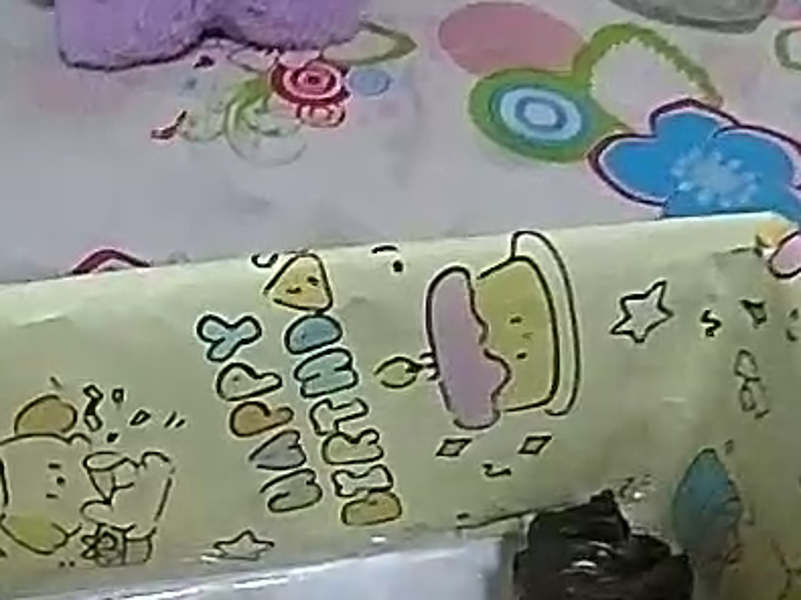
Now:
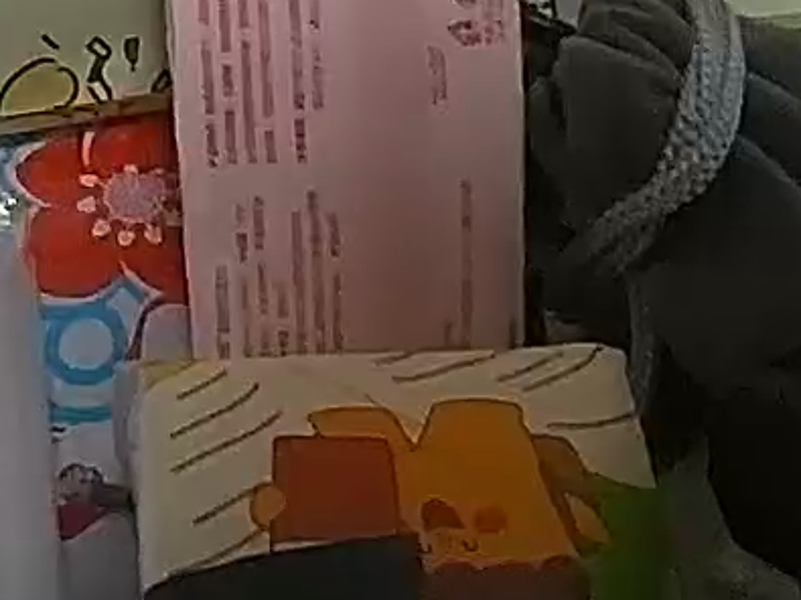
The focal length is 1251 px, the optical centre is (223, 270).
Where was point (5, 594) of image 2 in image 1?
out of view
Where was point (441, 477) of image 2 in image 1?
out of view
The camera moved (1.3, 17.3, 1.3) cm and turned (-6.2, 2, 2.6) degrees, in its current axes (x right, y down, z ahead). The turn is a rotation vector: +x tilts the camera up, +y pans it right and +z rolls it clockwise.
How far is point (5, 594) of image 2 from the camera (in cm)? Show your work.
Match in image 1: out of view, so can't triangulate
Depth by eye ≈ 13.5 cm
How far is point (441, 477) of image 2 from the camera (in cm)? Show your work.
Match in image 1: out of view, so can't triangulate
Depth by eye ≈ 11.1 cm
